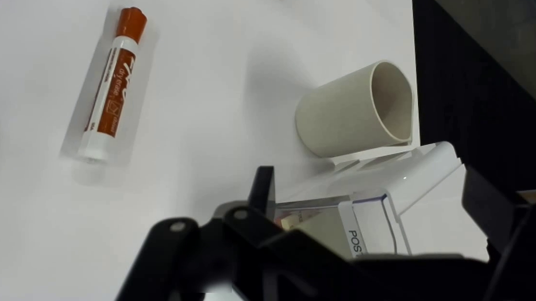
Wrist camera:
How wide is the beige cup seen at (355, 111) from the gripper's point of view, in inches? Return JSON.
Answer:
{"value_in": 2.9}
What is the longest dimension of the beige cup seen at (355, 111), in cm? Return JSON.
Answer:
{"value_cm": 12.2}
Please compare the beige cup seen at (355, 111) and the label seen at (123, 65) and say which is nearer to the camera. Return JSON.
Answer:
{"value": "label"}
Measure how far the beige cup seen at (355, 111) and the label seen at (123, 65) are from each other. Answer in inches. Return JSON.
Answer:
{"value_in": 7.3}
